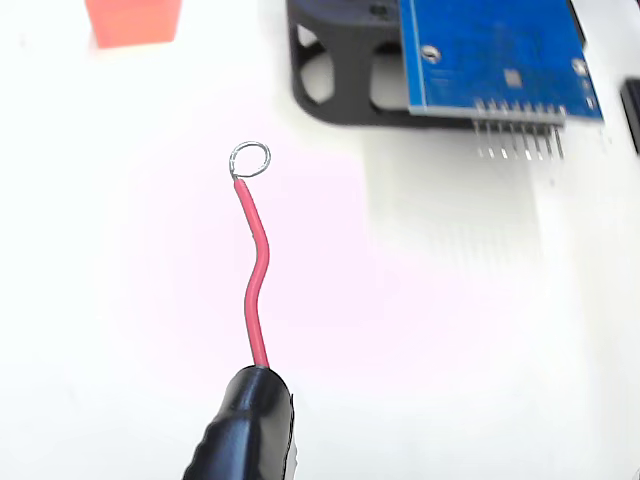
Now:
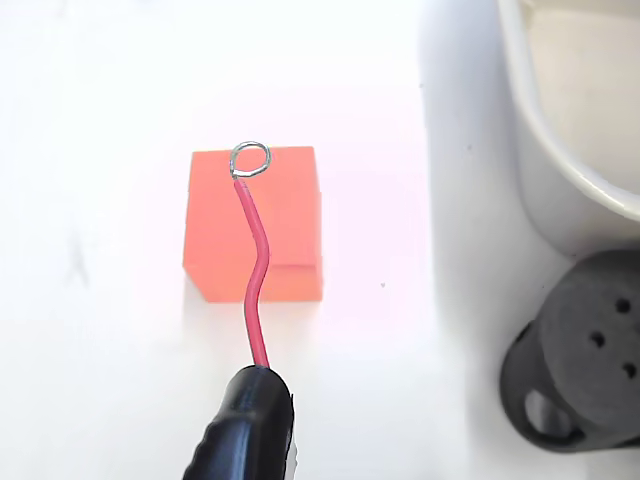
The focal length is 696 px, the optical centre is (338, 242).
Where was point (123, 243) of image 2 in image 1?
[64, 30]
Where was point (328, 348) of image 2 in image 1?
[185, 71]
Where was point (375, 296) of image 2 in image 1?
[222, 44]
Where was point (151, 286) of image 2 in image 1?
[77, 49]
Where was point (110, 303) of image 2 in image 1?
[48, 60]
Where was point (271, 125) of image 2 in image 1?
out of view
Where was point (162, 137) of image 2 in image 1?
out of view
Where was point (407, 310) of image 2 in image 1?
[243, 51]
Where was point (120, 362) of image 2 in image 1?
[47, 90]
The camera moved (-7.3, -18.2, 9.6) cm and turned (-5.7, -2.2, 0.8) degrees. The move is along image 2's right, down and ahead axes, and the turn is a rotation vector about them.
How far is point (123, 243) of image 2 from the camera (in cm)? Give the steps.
Match in image 1: (64, 30)
Lens distortion: too large to triangulate
Depth by eye ≈ 30.5 cm
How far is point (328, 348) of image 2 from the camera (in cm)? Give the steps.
Match in image 1: (185, 71)
Lens distortion: too large to triangulate
Depth by eye ≈ 28.4 cm
